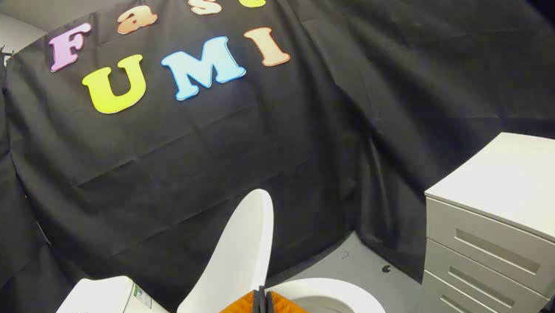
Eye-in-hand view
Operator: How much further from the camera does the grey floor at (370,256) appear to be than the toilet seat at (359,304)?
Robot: By about 61.2 centimetres.
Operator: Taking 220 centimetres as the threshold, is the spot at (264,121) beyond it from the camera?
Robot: No.
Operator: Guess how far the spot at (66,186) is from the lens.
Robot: The spot at (66,186) sits about 73.7 centimetres away.
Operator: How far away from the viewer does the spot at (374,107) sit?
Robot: It's 103.8 centimetres away.
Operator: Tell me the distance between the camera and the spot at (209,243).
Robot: About 97.0 centimetres.
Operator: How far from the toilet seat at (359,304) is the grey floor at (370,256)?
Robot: It's about 70.5 centimetres.
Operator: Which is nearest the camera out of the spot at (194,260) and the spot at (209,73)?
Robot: I'd say the spot at (194,260).
